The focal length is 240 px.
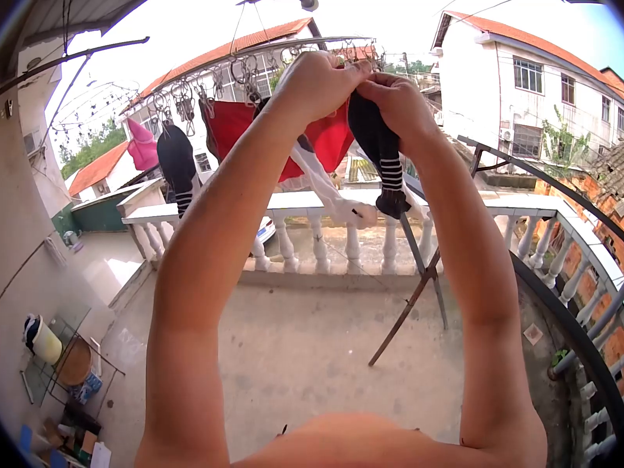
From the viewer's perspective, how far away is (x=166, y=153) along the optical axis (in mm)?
273

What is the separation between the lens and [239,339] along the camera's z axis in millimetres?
1589

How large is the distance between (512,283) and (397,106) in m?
0.23

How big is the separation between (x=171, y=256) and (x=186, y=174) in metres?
0.15

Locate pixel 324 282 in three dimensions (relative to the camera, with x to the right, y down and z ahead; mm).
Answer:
(102, 392, 1905)

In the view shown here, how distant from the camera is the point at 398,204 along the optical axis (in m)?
0.30

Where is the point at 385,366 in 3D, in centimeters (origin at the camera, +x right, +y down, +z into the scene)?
(46.7, 84.4, 130.6)

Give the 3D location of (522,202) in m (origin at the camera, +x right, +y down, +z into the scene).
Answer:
(1.457, -0.221, 1.175)

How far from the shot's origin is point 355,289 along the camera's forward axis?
1.85 meters

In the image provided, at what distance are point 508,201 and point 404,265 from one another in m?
0.93

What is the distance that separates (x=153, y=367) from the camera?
0.517ft

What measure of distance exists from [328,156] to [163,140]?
340 millimetres

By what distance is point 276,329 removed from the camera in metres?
1.65

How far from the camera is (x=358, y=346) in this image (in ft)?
4.81

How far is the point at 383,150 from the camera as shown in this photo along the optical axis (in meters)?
0.26

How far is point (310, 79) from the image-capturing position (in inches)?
6.74
